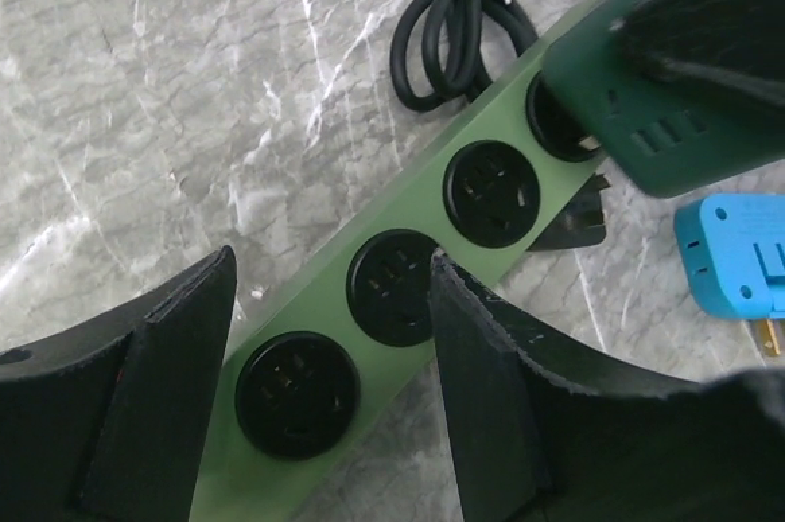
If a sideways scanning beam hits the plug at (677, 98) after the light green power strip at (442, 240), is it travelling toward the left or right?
right
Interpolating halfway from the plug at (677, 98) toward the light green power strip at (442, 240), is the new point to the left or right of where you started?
left
